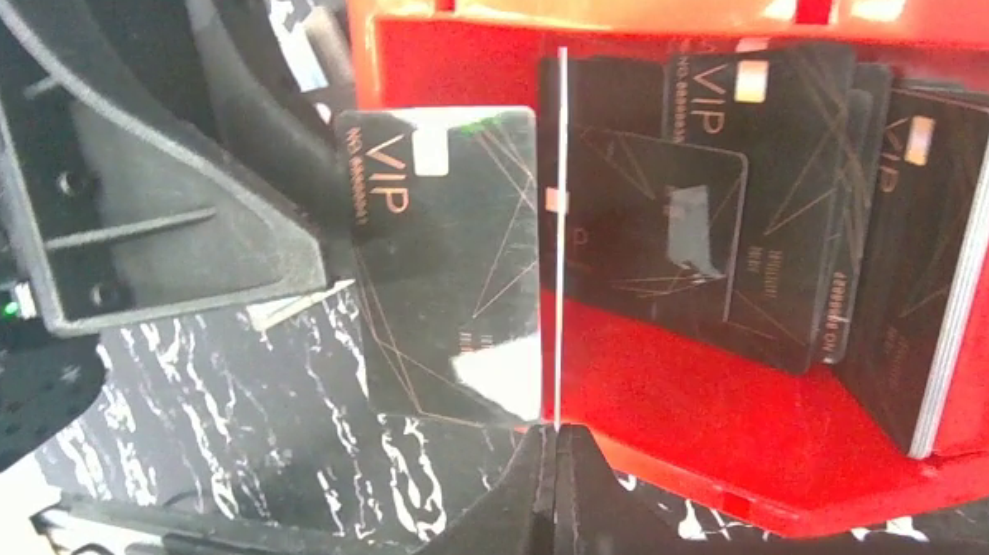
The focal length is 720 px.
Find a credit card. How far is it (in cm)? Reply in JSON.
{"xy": [950, 136], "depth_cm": 16.1}
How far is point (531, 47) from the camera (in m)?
0.229
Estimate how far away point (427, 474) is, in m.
0.373
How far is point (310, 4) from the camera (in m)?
0.300
